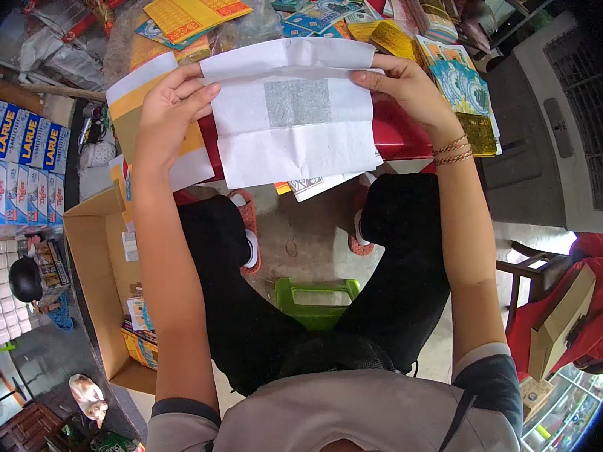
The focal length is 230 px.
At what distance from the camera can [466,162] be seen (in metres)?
0.21

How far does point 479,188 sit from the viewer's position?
0.22m

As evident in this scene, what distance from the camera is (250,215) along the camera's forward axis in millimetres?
732

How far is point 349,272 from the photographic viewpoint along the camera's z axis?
0.79 meters

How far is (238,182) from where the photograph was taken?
27.1 cm

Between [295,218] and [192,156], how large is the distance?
1.730 ft

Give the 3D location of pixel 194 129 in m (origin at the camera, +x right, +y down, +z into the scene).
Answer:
(-0.132, -0.122, 0.250)

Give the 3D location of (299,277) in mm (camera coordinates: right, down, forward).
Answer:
(-4, 175, 777)

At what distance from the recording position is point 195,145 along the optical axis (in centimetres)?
25.9

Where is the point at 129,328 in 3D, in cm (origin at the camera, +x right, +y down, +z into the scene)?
(-69.6, 41.3, 68.2)

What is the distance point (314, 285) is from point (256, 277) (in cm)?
20.0

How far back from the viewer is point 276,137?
0.813ft

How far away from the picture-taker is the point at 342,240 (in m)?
0.77

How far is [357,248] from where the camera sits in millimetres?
760
